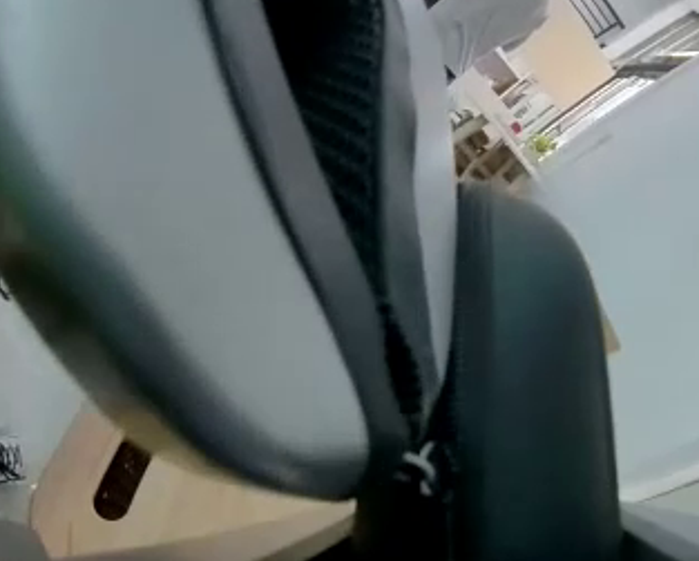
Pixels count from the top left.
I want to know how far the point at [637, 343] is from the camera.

Roughly 61.4 cm from the viewpoint.

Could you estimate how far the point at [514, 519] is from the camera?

It's 4.2 cm away.

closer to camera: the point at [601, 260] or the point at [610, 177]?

Looks like the point at [601, 260].

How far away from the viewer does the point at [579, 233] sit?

The camera is 115.9 cm from the point at [579, 233].

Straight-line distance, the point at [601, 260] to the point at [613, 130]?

Around 123.3 cm.

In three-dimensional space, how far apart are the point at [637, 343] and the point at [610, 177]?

Around 101.6 cm.

